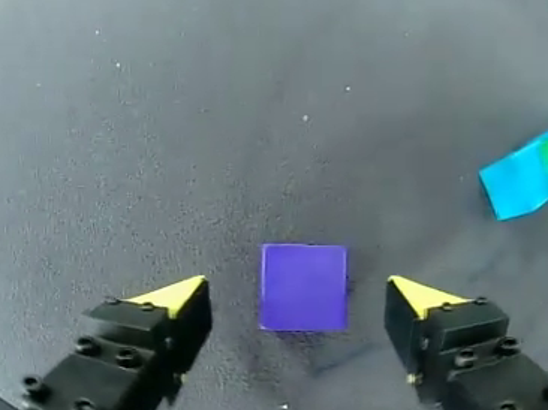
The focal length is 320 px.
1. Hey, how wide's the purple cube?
0.029 meters or so.
